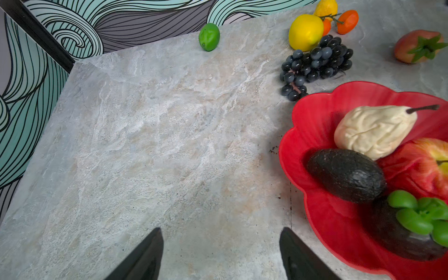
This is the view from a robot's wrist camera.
Q: Should a rope on the red scalloped fruit bowl near (319,111) be pulled leftwards to centre it in the frame?
A: Yes
Q: Looking through the wrist camera, on which side of the gripper would you find the dark avocado near (349,174): left or right?
A: Right
Q: Which side border of the image, right or left, has more space between it and the red scalloped fruit bowl near (319,111)?
A: Left
